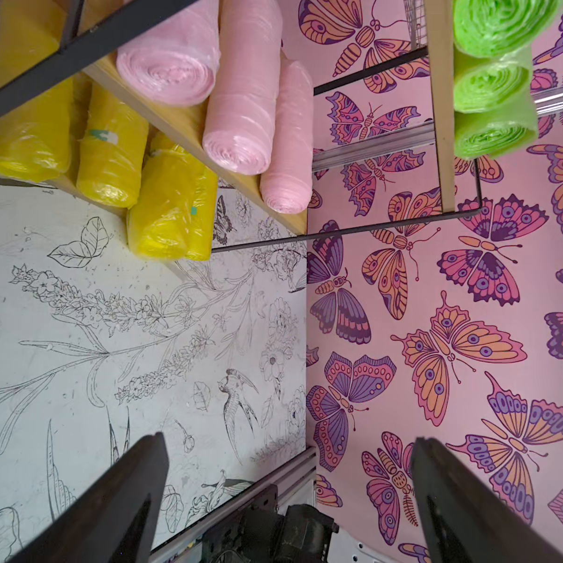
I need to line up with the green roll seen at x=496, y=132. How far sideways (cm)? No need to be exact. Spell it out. Right sixteen centimetres
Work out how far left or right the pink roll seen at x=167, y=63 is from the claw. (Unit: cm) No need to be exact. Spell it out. Left seven centimetres
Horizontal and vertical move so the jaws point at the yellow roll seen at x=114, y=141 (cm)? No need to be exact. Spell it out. Left seventeen centimetres, then up six centimetres
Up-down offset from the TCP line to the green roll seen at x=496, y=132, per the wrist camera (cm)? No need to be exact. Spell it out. Up seven centimetres
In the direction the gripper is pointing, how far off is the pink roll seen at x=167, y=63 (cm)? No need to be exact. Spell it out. Fifteen centimetres
